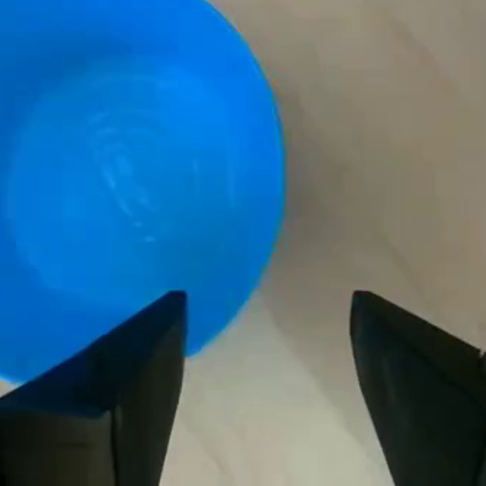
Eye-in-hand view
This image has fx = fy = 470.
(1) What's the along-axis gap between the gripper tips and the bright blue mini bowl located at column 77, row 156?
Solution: 7.2 cm
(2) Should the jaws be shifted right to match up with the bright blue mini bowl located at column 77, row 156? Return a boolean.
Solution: false
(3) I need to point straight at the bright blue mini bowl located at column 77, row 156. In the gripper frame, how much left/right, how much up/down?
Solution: left: 6.5 cm, up: 2.2 cm
